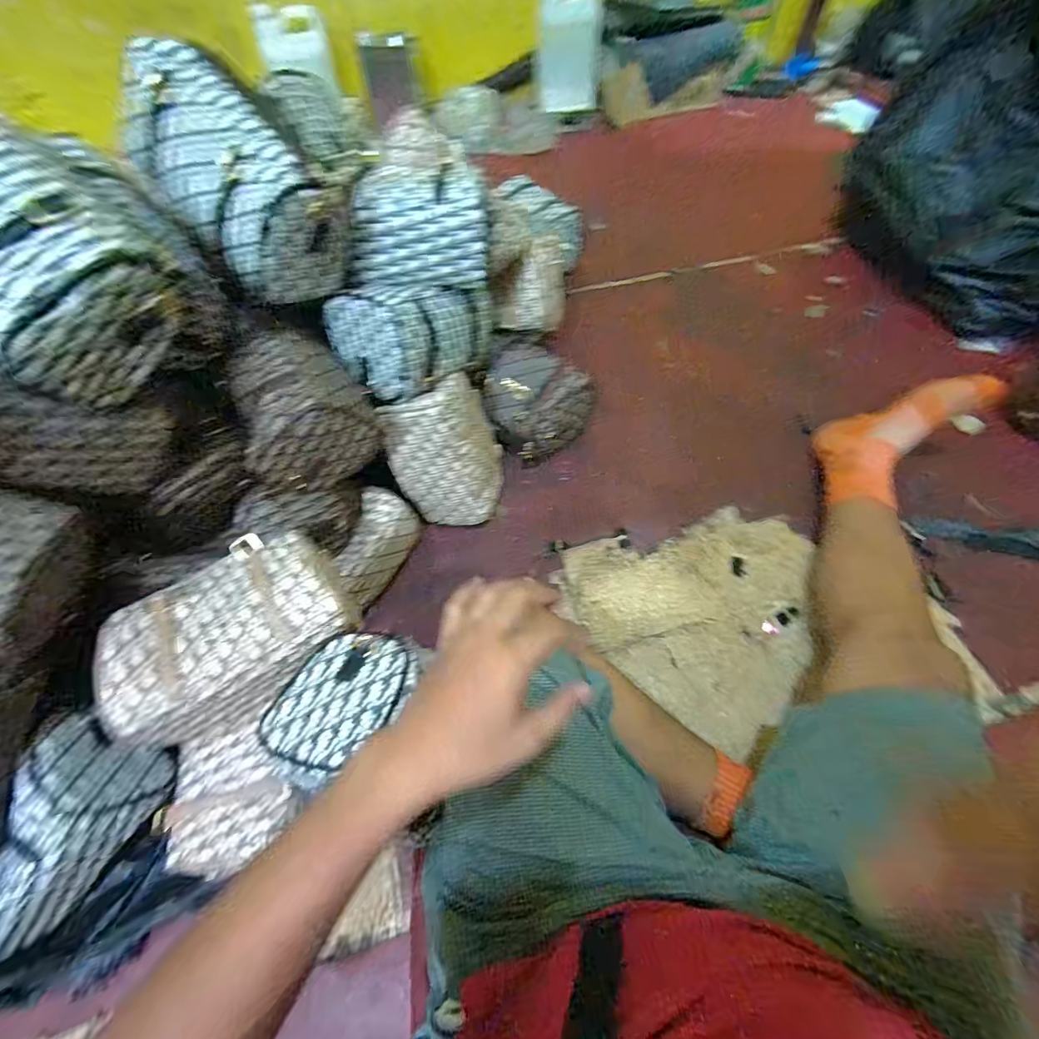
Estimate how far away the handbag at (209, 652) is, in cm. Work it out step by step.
Edges: (95, 716), (338, 574)
Real size ≈ 30.6 cm
Size in the image = √((338 - 95)² + (716 - 574)²) = 281 px
Focal length ≈ 470 px
Depth = focal length · real size / size in the image = 470 · 30.6 / 281 = 51.2 cm
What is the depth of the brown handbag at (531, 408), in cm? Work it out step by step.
Edges: (531, 339), (531, 464)
Real size ≈ 21.6 cm
Size in the image = 464 - 339 = 125 px
Depth = focal length · real size / size in the image = 470 · 21.6 / 125 = 81.2 cm
